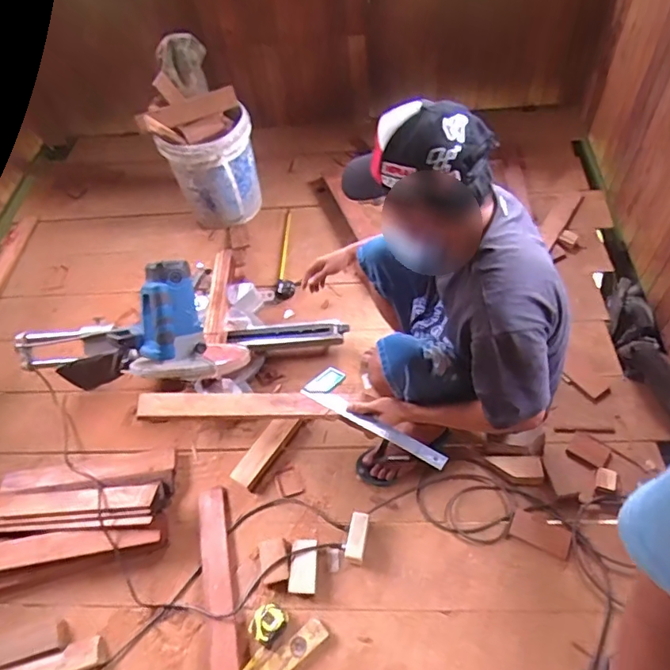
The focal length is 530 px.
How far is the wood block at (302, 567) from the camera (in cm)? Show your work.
Edges: (304, 539), (301, 595)
True size ≈ 13.4 cm
Size in the image = √((304 − 301)² + (595 − 539)²) = 56 px
Distance = focal length × true size / size in the image = 530 × 13.4 / 56 = 126.8 cm
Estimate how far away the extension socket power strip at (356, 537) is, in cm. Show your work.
Edges: (360, 512), (351, 562)
True size ≈ 12.1 cm
Size in the image = √((360 − 351)² + (562 − 512)²) = 51 px
Distance = focal length × true size / size in the image = 530 × 12.1 / 51 = 125.7 cm
